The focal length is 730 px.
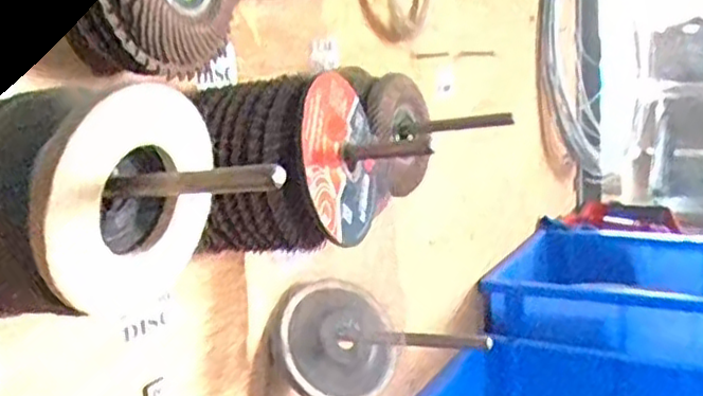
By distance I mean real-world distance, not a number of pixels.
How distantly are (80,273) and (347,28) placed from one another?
0.379m

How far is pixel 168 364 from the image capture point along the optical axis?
1.436 feet

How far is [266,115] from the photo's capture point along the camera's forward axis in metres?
0.395

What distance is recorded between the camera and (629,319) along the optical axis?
0.820 meters

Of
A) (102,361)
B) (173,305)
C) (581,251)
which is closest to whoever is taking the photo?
(102,361)

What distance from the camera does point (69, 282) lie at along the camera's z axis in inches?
10.97

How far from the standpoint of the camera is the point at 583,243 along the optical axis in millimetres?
1119

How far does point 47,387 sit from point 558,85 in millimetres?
945

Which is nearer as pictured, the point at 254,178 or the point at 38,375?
the point at 254,178

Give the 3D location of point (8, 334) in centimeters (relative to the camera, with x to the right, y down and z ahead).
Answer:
(-16.3, 6.5, 34.8)

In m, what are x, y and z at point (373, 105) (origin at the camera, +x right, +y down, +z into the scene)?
(0.016, -0.067, 0.530)

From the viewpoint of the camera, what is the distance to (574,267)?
1104 mm

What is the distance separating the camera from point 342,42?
1.964 ft

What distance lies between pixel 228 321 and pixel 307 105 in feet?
0.574

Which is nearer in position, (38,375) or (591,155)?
(38,375)

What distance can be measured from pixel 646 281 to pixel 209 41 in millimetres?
860

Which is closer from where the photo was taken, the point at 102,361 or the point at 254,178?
the point at 254,178

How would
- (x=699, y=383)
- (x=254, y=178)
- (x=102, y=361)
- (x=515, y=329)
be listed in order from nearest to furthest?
(x=254, y=178) < (x=102, y=361) < (x=699, y=383) < (x=515, y=329)

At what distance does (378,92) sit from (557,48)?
704 millimetres

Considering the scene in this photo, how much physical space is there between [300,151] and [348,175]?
1.75 inches

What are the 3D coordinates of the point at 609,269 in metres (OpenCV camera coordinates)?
(0.381, 0.106, 1.086)

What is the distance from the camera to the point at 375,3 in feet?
2.103

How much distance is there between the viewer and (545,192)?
1190 millimetres
